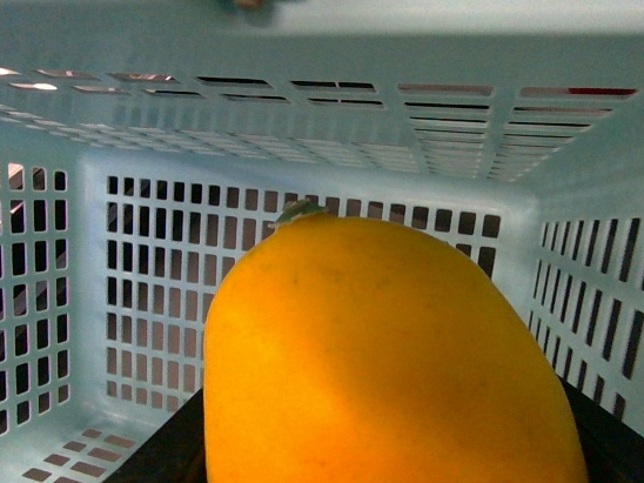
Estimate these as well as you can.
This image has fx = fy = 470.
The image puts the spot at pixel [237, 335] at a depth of 6.8 cm.
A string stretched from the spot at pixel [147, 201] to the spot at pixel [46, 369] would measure 13.7 cm.
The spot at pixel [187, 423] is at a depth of 7.7 cm.
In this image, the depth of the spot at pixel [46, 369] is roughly 32.5 cm.
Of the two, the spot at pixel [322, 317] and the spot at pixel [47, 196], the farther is the spot at pixel [47, 196].
